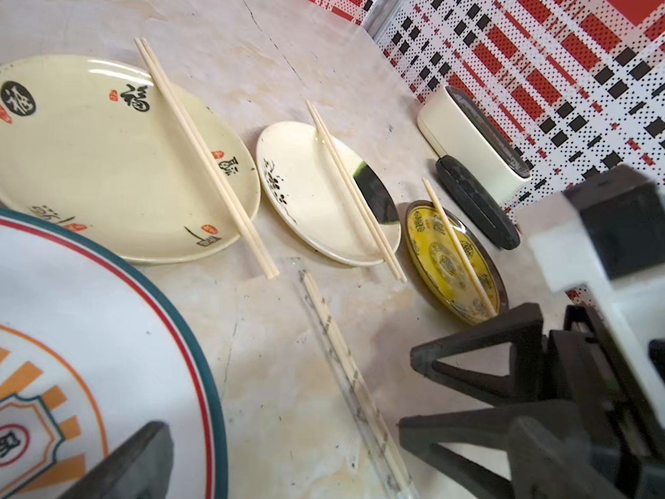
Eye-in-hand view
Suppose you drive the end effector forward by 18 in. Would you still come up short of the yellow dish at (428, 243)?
nope
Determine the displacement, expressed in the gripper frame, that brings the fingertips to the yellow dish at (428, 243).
3.9 in right, then 3.5 in down, then 11.0 in forward
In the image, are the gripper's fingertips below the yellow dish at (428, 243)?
yep
